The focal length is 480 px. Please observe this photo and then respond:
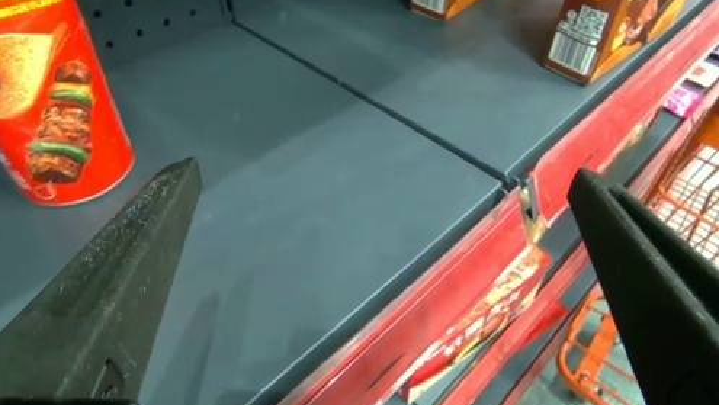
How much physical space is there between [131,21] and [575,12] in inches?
12.71

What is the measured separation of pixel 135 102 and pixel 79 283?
0.856 feet

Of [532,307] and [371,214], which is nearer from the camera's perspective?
[371,214]

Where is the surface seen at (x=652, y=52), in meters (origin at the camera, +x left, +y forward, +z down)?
(-0.241, 0.395, -0.123)

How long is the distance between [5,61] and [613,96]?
37.6 centimetres

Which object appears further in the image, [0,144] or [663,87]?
[663,87]

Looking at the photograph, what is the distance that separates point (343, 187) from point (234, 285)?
83mm

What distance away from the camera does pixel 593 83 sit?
0.36 meters

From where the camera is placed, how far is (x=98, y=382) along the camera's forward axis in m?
0.07

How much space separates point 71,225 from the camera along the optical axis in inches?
9.70

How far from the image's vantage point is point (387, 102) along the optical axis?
1.066 ft

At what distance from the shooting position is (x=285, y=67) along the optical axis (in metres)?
0.34

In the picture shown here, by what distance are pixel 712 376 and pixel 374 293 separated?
15.5 centimetres

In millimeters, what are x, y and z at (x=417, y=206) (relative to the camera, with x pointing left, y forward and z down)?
(-32, 262, 2)

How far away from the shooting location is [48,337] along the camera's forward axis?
72 millimetres

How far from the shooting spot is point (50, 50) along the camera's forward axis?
8.43 inches

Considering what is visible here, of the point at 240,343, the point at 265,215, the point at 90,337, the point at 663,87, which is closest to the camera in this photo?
the point at 90,337

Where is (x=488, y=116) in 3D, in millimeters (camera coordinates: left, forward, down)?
(-87, 322, -58)

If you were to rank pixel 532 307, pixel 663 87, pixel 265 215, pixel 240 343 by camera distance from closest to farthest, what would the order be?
1. pixel 240 343
2. pixel 265 215
3. pixel 663 87
4. pixel 532 307

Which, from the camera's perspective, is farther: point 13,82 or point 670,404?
point 13,82

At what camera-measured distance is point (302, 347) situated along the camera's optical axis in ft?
0.67

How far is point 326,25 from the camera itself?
388 mm

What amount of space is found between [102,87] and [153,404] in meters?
0.16
